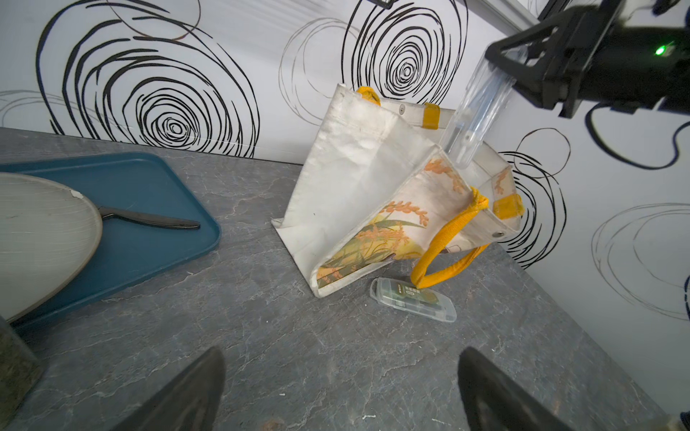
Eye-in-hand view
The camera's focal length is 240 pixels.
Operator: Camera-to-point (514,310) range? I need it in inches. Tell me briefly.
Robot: About 18.2in.
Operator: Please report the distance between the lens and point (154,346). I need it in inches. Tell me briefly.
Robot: Somewhere near 8.9in.
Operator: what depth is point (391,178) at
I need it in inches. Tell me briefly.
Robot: That's 10.5in.
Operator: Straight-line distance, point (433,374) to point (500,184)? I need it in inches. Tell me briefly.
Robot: Roughly 10.9in in a straight line.
